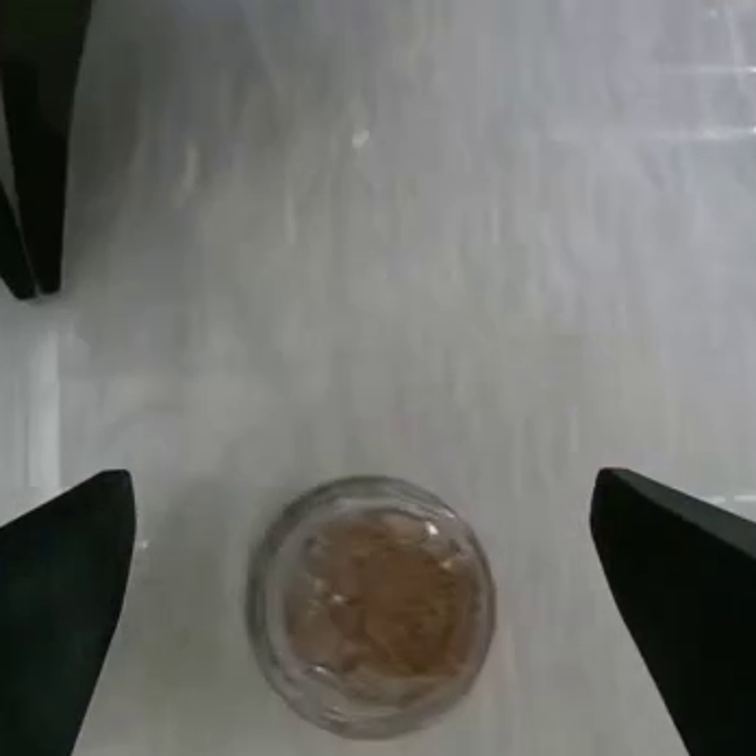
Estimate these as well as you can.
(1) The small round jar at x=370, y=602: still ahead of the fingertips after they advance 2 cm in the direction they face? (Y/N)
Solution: Y
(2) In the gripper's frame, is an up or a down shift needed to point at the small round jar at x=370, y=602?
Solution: down
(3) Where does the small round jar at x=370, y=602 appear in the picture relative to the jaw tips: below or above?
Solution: below
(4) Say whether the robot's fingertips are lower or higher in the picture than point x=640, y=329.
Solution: lower
